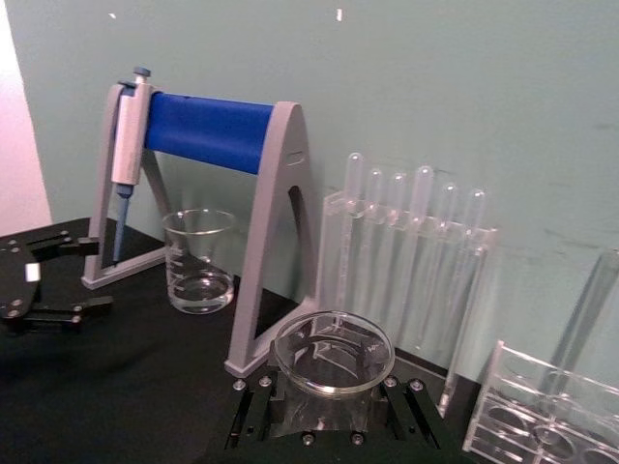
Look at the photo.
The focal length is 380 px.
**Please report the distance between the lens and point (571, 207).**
around 12.4 inches

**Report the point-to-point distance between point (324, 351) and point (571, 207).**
around 10.7 inches

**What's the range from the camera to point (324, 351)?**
around 6.3 inches

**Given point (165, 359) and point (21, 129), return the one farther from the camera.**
point (21, 129)

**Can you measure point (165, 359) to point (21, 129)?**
around 30.1 inches

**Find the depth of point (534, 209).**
around 13.1 inches

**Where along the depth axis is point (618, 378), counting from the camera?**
around 13.0 inches

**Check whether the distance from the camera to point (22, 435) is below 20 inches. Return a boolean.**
true

